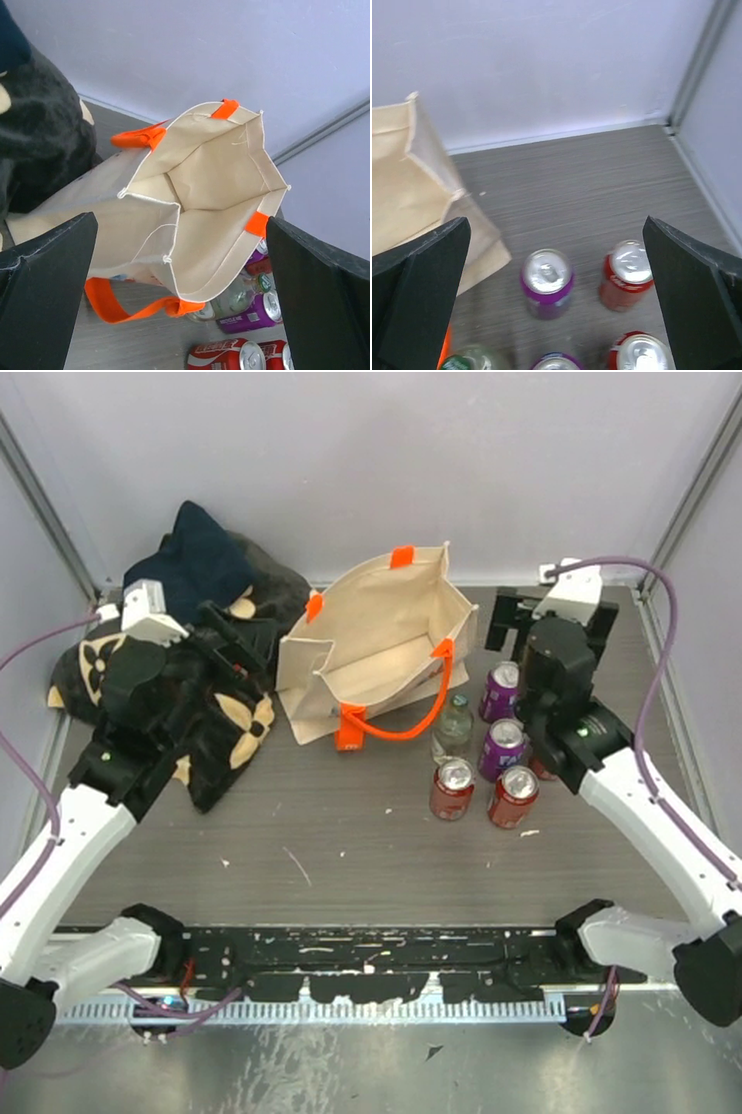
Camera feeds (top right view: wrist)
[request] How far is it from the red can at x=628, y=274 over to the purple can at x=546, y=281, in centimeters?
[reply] 9.3 cm
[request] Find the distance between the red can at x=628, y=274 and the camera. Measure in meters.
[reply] 0.343 m
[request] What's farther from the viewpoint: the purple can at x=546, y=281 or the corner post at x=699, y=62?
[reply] The corner post
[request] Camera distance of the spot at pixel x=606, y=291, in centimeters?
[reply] 38.8 cm
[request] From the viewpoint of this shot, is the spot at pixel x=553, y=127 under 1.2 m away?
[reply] Yep
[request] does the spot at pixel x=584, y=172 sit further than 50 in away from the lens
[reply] Nope
